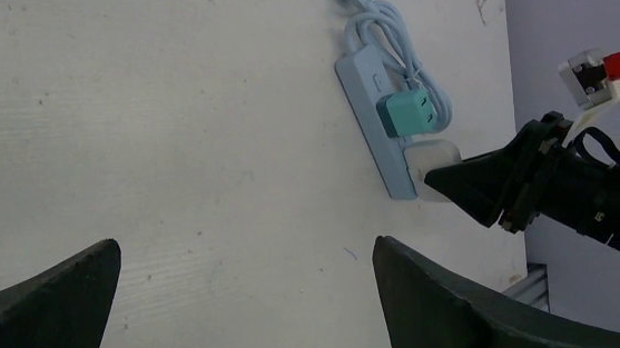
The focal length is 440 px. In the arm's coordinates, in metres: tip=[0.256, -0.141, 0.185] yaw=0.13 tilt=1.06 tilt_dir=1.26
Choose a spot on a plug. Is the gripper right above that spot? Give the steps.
Plug: at (405, 111)
Where the gripper would land: (93, 219)
Offset right in the picture ≈ 0.267 m
Offset up in the picture ≈ 0.097 m
Picture right, in the arm's axes = (cos(yaw), sin(yaw)) = (cos(0.13), sin(0.13)) = (0.992, 0.130)
Picture up, in the arm's axes = (-sin(yaw), cos(yaw)) = (-0.130, 0.992)
Move = offset right × picture right + offset up × picture up = 0.267 × (0.992, 0.130) + 0.097 × (-0.130, 0.992) = (0.252, 0.131) m
Target = tip + move = (0.256, -0.141) + (0.252, 0.131) = (0.508, -0.010) m
Length of the move = √(0.252² + 0.131²) = 0.284 m
Lined up (within 0.02 m)? 0.284 ≥ 0.02, so no
